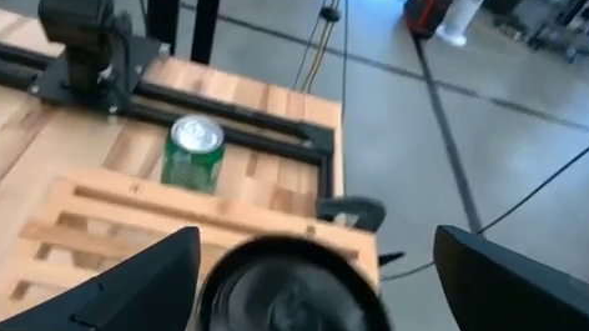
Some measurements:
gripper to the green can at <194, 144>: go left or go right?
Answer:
Left
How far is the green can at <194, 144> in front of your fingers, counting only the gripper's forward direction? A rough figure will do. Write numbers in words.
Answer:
Three hundred eleven millimetres
